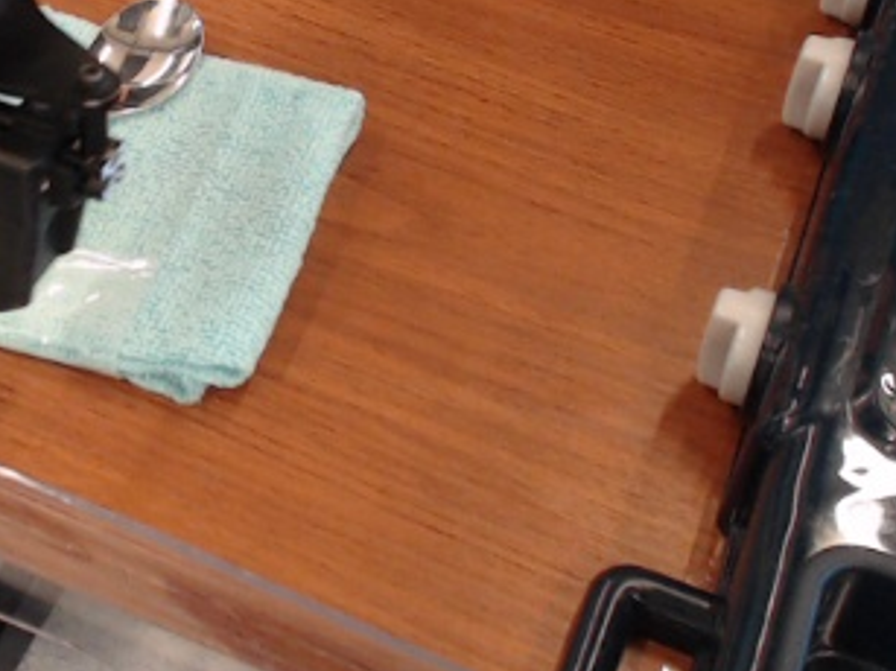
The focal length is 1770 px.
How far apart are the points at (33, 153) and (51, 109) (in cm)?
1.1
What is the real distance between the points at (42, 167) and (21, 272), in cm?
3.1
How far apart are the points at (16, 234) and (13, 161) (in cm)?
2.0
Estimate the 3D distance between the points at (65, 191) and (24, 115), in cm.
2.2
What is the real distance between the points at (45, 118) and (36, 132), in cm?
0.4
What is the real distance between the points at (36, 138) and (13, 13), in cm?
2.8
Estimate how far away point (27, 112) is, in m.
0.367
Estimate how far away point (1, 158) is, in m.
0.363
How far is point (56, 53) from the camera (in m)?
0.364
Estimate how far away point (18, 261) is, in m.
0.382
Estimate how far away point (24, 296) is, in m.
0.391
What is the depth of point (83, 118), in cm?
36.1
